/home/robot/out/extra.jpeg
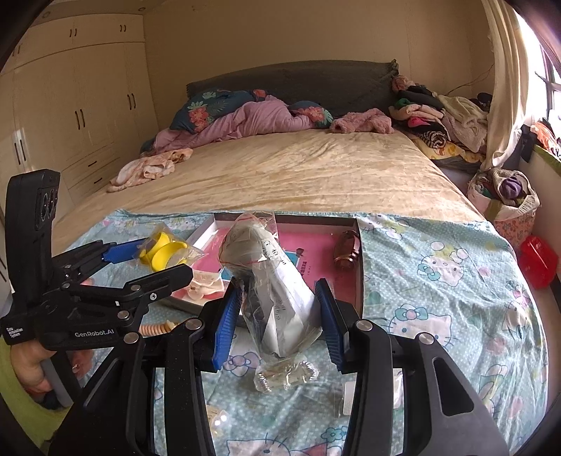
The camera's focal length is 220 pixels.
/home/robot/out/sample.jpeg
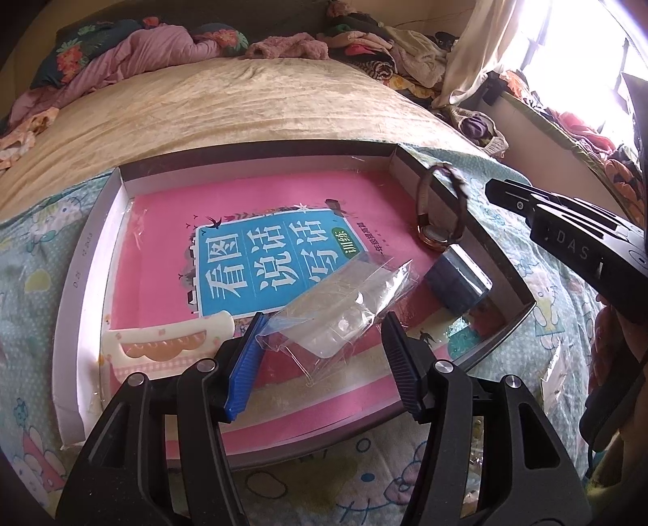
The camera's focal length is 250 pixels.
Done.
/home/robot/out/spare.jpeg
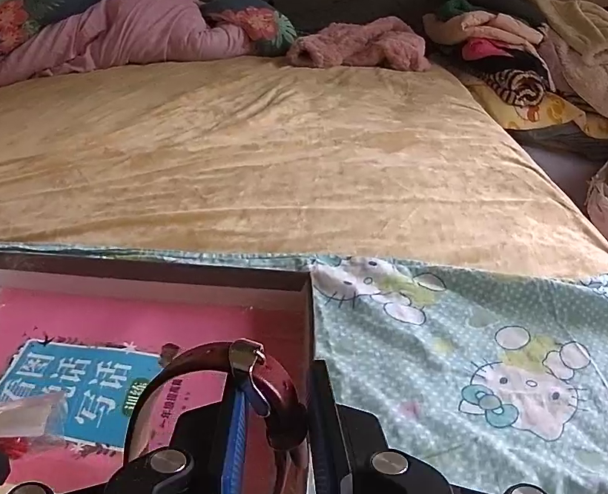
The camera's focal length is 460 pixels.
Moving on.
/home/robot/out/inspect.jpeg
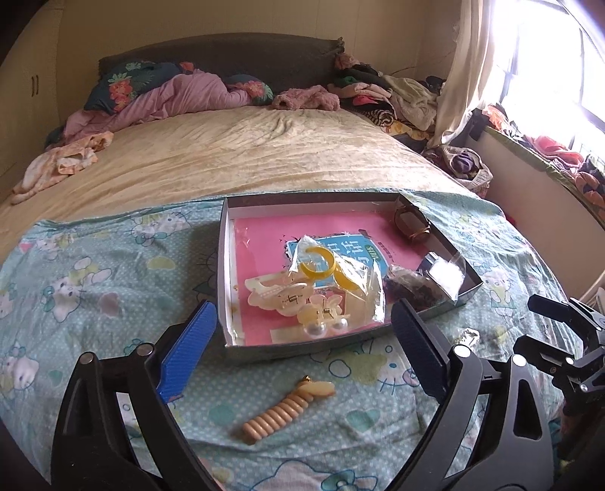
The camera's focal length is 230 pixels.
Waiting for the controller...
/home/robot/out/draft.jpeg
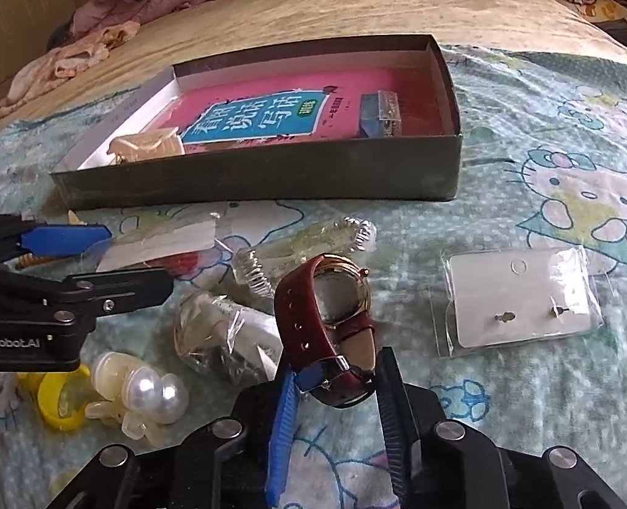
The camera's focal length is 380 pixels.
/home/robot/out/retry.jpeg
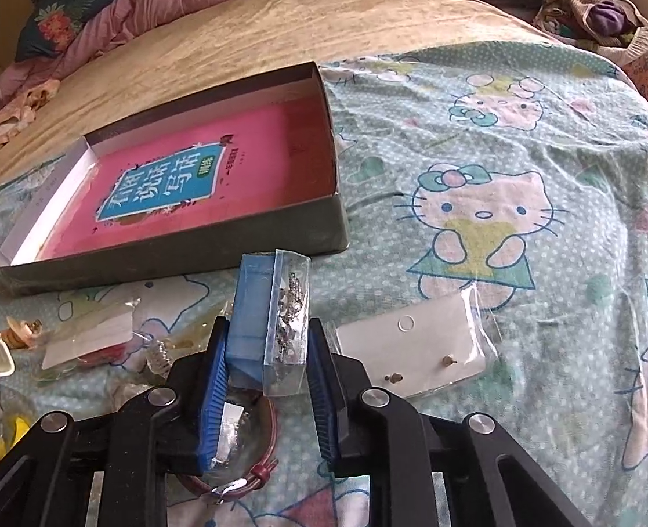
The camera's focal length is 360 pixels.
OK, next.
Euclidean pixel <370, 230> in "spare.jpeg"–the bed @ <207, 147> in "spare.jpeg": 12.0 inches
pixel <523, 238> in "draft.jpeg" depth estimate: 6.6 inches
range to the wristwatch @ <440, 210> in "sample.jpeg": 8.7 inches
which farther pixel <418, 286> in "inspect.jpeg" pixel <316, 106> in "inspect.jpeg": Pixel <316, 106> in "inspect.jpeg"
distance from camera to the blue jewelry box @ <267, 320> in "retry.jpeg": 4.2 inches
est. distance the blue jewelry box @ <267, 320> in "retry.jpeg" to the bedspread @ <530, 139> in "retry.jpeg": 10.2 inches
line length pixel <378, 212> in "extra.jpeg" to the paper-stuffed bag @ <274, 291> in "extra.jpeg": 17.2 inches
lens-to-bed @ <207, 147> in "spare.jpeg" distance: 26.0 inches
